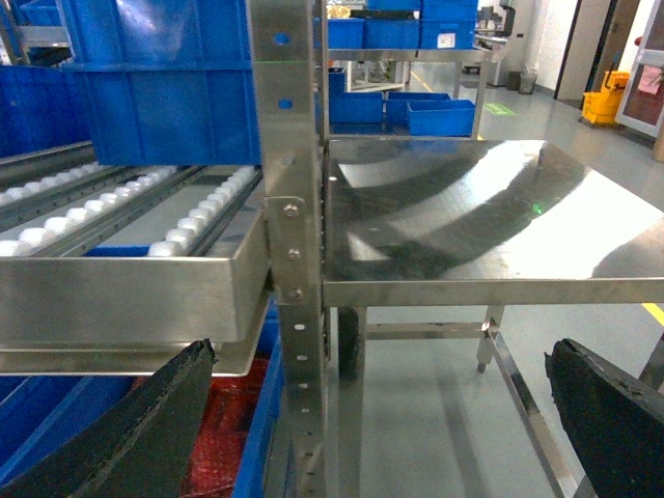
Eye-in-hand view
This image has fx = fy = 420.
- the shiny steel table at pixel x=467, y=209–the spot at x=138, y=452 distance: 0.67 metres
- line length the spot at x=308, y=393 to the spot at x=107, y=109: 0.58 metres
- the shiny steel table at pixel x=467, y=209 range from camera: 0.68 metres
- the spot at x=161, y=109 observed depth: 0.71 metres
